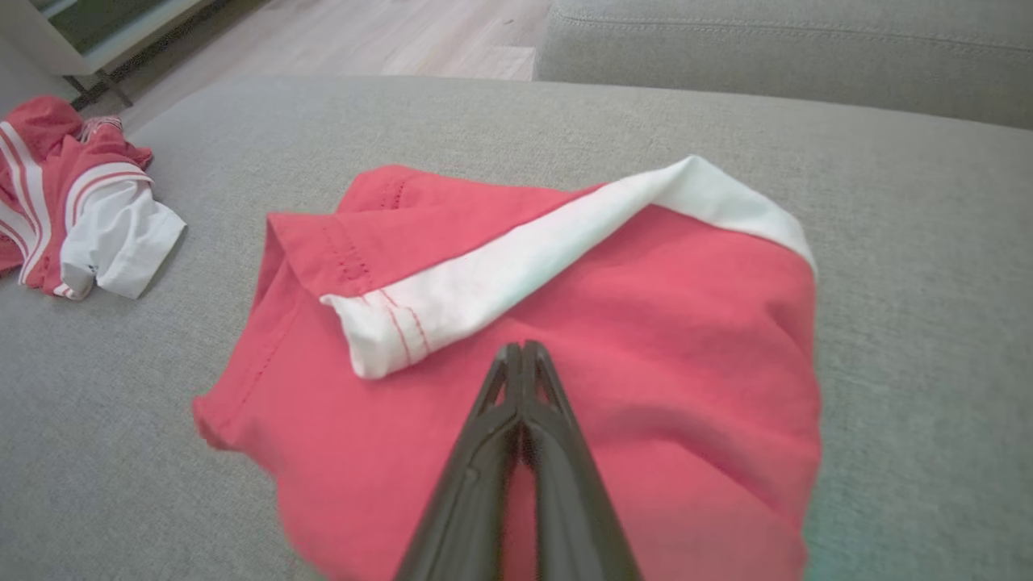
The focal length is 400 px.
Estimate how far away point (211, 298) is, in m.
0.216
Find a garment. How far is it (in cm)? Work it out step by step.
Location: (643, 271)
Edge pixels: (224, 374), (811, 367)
Size in pixels = √((811 − 224)² + (374 − 367)²) = 587 px
Physical size ≈ 16.7 cm
Distance from the camera = focal length × physical size / size in pixels = 400 × 16.7 / 587 = 11.4 cm
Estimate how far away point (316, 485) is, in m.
0.094
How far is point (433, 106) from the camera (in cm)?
29.1
